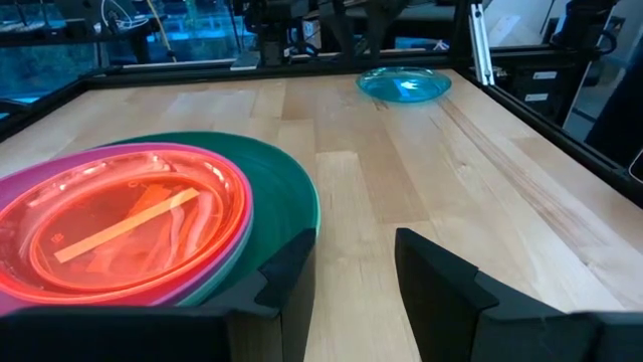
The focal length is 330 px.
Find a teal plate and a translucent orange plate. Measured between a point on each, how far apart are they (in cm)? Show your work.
Teal plate: at (404, 82), depth ≈ 55.5 cm
Translucent orange plate: at (131, 226), depth ≈ 22.6 cm
Difference across the image ≈ 33.9 cm
Depth difference = 55.5 − 22.6 = 32.9 cm
Total distance = √(difference across the image² + depth difference²) = √(33.9² + 32.9²) = 47.2 cm
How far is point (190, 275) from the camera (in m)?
0.173
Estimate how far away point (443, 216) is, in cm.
28.5
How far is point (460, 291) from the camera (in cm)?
6.5
